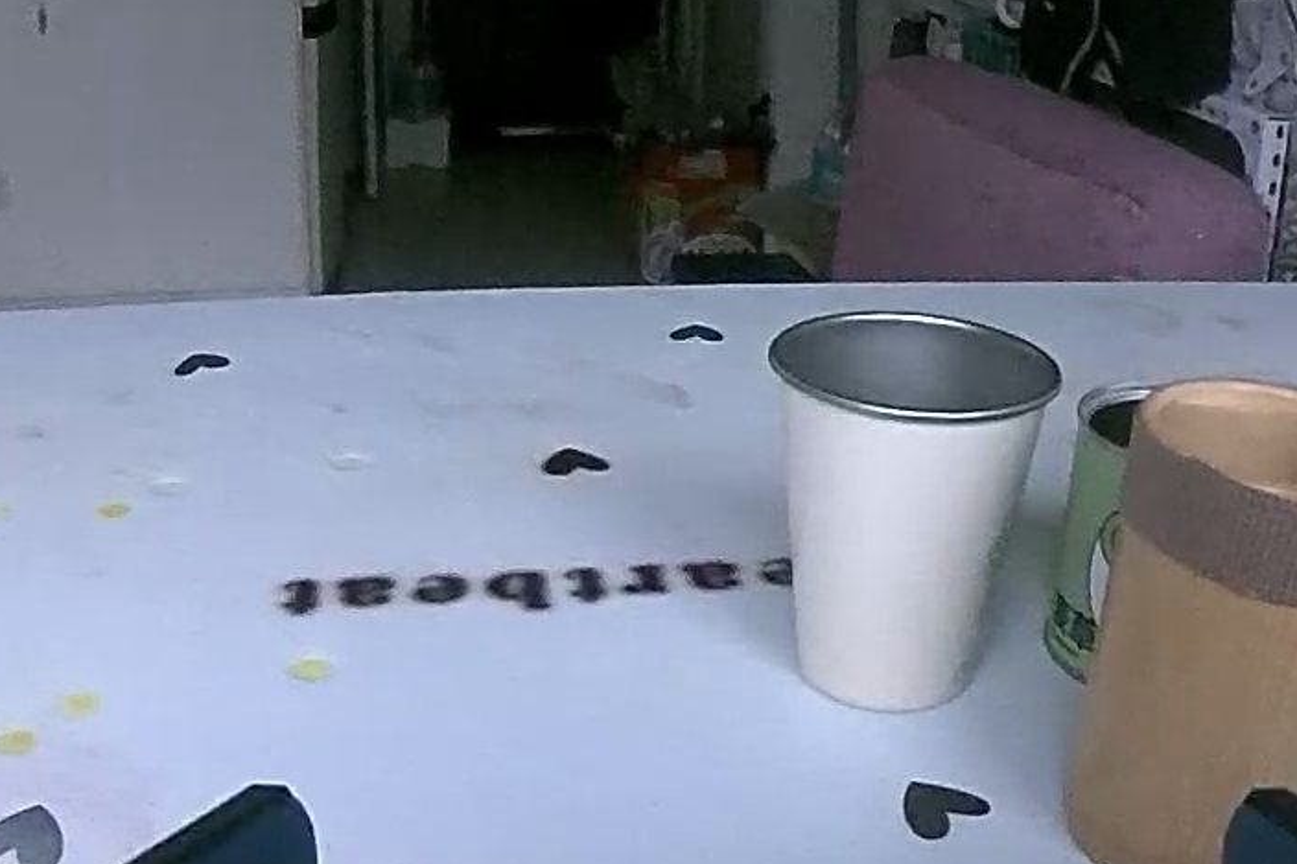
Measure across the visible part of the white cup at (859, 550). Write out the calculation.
True span ≈ 11.7 cm
Edge pixels: (817, 688), (931, 316)
Span in the image = √((931 − 817)² + (688 − 316)²) = 389 px
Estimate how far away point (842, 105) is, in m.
2.806
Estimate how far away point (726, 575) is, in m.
0.471
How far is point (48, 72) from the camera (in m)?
2.516
